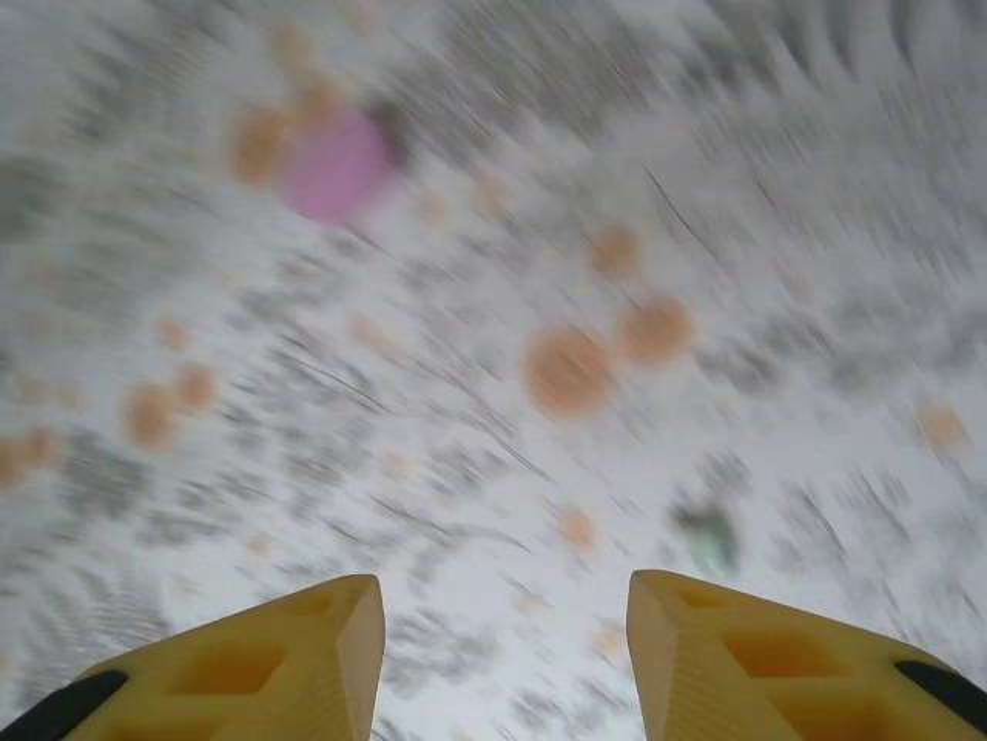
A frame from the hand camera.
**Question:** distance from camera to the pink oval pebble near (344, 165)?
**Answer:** 28.2 cm

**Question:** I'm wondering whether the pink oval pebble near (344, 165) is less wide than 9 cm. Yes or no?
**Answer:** Yes

